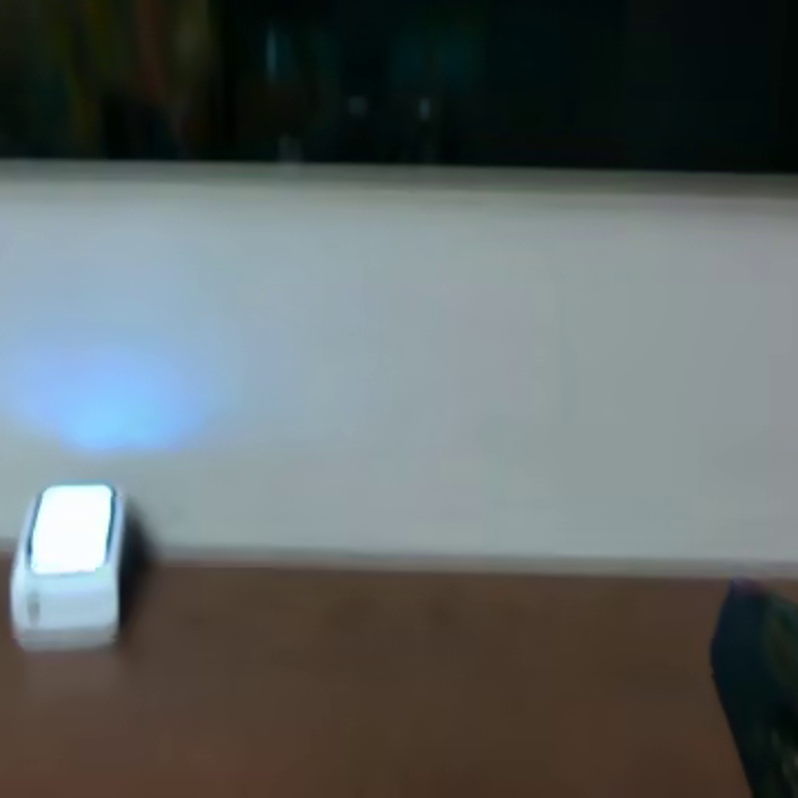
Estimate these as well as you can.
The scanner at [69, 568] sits 60.0 centimetres from the camera.
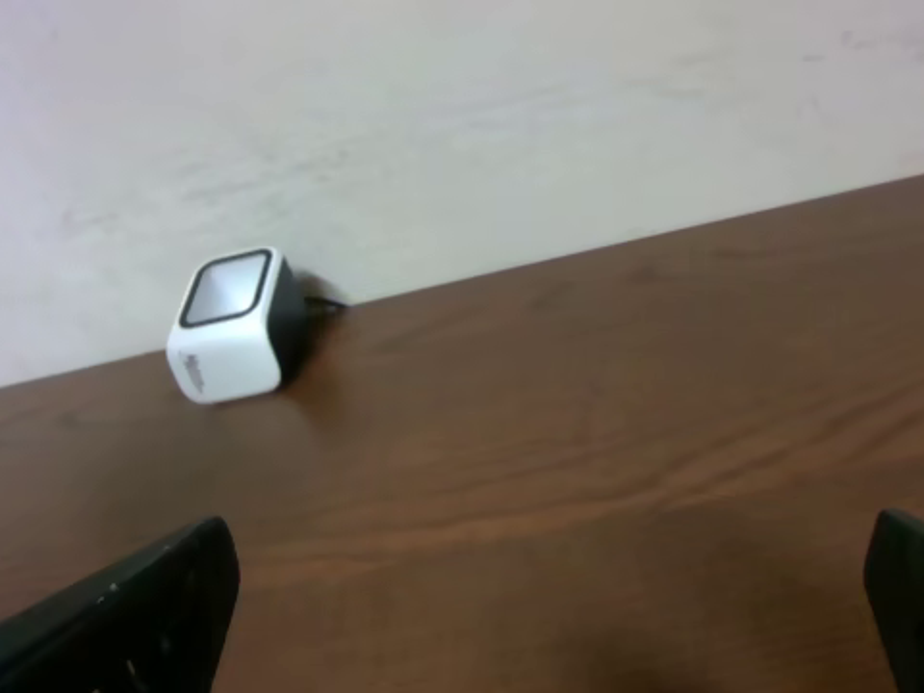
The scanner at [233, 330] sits 47.3 centimetres from the camera.
